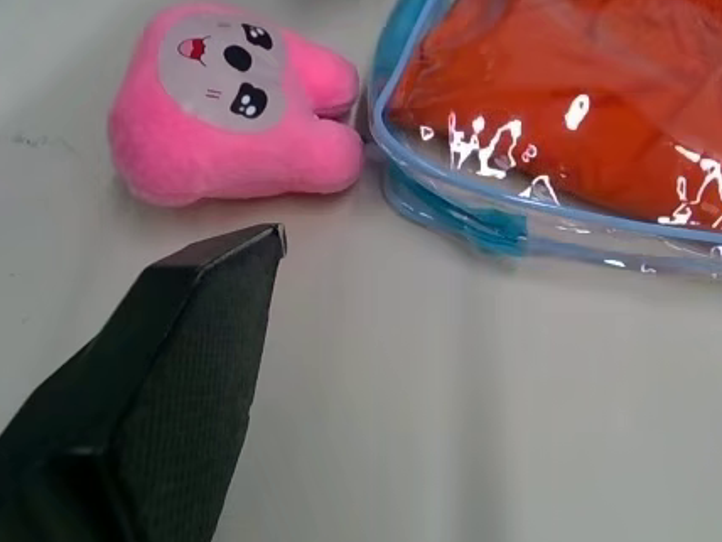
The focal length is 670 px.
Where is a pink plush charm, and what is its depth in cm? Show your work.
Location: (225, 97)
Edges: (112, 108), (356, 95)
Size in pixels = sqrt((356 - 112)^2 + (108 - 95)^2) = 244 px
Real size: about 9.0 cm
Distance from the camera = focal length * real size / size in pixels = 670 * 9.0 / 244 = 24.7 cm
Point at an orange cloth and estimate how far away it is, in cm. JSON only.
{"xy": [626, 49], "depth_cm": 29.1}
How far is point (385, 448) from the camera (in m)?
0.206
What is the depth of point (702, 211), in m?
0.250
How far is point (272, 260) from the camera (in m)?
0.100
